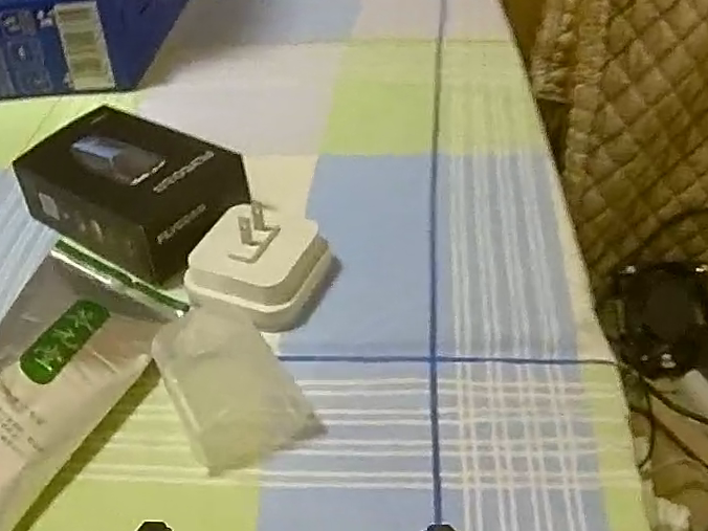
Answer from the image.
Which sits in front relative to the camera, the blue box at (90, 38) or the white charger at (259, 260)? the white charger
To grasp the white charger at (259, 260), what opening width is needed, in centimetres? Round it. roughly 7 centimetres
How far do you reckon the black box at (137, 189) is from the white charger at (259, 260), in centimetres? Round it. roughly 8 centimetres
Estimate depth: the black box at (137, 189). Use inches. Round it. roughly 16 inches
